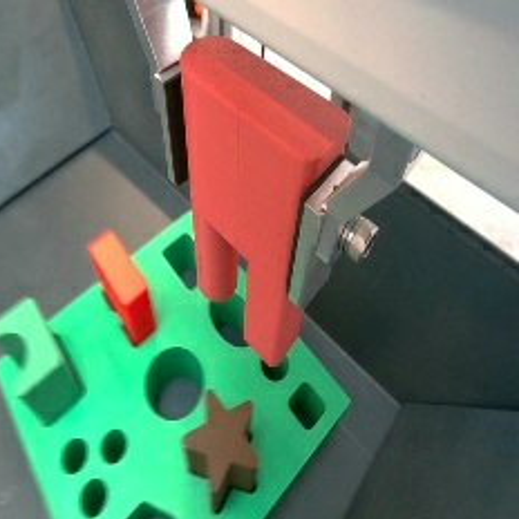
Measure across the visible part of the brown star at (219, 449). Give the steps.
Physical size: about 4.5 cm
Edges: (187, 453), (252, 446)
Size in pixels = sqrt((252 - 187)^2 + (453 - 446)^2) = 65 px
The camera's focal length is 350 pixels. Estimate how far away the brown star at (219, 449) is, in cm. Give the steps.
Depth = focal length * physical size / size in pixels = 350 * 4.5 / 65 = 24.2 cm
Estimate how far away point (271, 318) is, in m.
0.153
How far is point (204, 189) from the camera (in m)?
0.144
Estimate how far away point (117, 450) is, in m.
0.315
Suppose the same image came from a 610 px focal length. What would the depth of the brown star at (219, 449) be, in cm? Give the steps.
Depth = focal length * physical size / size in pixels = 610 * 4.5 / 65 = 42.2 cm
